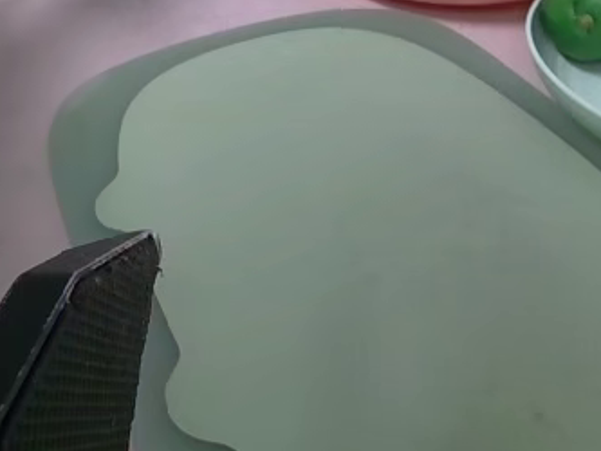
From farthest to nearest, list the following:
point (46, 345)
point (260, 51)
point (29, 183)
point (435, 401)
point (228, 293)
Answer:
point (260, 51) → point (29, 183) → point (228, 293) → point (435, 401) → point (46, 345)

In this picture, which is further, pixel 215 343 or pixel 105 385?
pixel 215 343

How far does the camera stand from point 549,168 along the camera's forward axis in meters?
0.280

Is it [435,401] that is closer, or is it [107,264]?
[107,264]

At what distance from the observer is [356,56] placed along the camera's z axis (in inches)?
13.70

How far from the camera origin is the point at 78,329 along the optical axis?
2.92 inches

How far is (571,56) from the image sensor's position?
0.328 m

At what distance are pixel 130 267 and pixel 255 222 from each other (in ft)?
0.586

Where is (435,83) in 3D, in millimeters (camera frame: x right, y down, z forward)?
(63, -66, 327)

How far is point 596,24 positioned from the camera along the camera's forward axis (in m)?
0.312

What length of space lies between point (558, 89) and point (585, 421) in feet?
0.491

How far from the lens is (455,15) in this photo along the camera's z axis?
376 mm

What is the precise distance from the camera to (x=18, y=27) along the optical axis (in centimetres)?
40.4

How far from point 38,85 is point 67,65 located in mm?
20

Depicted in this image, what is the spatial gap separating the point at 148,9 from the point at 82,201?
16.6 cm

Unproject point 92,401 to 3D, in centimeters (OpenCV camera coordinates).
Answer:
(-2.2, 1.9, 7.7)

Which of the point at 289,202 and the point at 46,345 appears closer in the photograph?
the point at 46,345

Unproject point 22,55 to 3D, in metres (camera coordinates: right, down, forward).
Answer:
(-0.148, -0.091, 0.383)

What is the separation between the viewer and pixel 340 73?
1.115 ft

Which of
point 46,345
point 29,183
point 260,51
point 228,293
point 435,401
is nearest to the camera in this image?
point 46,345

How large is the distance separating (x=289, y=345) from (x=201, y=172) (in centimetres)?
9.7

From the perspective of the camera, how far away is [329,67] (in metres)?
0.343

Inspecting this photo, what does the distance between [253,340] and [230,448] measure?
1.49 inches
